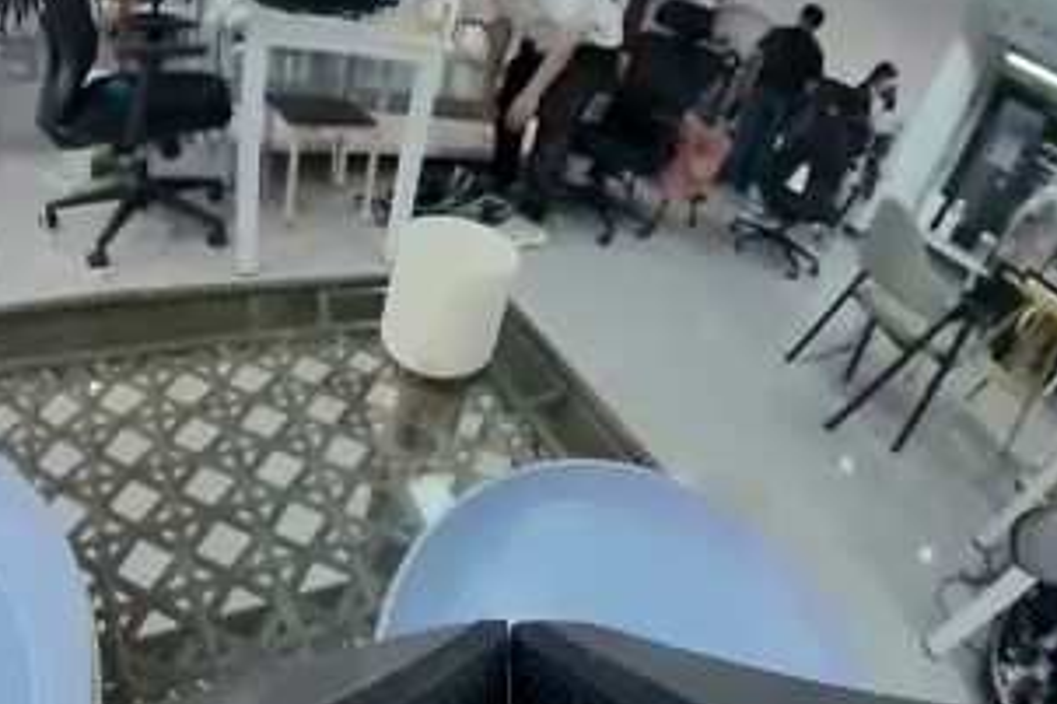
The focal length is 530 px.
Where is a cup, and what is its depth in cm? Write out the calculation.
Position in the image: (453, 292)
Edges: (429, 373), (466, 223)
Apparent size = √((466 - 429)² + (373 - 223)²) = 154 px
Actual size ≈ 10.7 cm
Depth = focal length · actual size / apparent size = 530 · 10.7 / 154 = 36.8 cm
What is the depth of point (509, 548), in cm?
26.9
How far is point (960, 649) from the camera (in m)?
1.076
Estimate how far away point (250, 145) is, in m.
1.301
